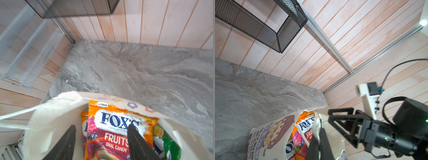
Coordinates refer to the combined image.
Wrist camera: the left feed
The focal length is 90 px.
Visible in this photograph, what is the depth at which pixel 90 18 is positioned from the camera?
1.568ft

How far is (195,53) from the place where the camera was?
0.375m

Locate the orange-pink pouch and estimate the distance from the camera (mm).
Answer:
(108, 140), 160 mm

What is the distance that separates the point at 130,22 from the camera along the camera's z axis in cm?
41.3

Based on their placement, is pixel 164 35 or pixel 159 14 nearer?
pixel 159 14

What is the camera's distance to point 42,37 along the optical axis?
1.478 ft

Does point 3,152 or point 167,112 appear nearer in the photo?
point 167,112

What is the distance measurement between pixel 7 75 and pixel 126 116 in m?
0.536

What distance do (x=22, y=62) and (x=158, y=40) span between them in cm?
65.0

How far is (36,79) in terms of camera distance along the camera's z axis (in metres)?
0.505

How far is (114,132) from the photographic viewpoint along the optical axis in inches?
6.37

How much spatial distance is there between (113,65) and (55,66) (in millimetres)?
394

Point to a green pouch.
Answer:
(171,146)

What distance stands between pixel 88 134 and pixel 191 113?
0.337m

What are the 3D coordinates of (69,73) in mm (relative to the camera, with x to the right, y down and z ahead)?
(-243, -42, 567)

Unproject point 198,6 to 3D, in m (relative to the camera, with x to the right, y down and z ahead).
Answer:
(0.279, -0.208, 0.284)

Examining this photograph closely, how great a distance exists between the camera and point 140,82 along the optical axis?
15.69 inches

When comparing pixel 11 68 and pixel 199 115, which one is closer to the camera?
pixel 199 115

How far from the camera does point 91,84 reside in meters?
0.478
